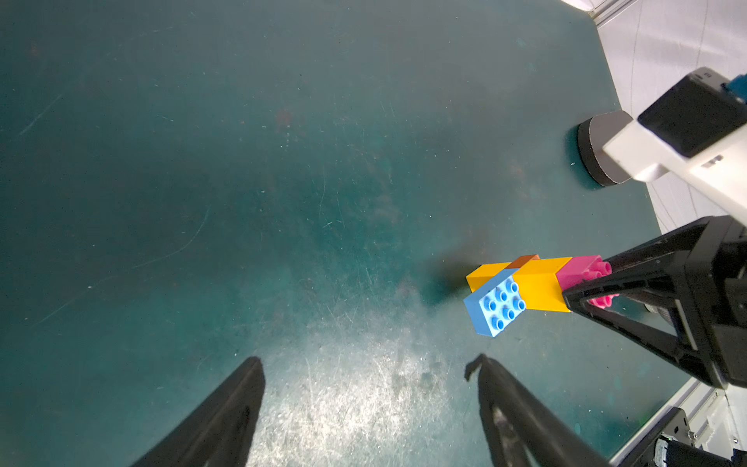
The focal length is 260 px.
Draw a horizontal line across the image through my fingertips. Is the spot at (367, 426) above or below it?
Below.
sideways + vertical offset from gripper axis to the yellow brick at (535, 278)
13.7 cm to the right / 4.5 cm down.
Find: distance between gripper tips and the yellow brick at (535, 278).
18.4 cm.
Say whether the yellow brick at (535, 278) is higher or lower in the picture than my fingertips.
Higher.
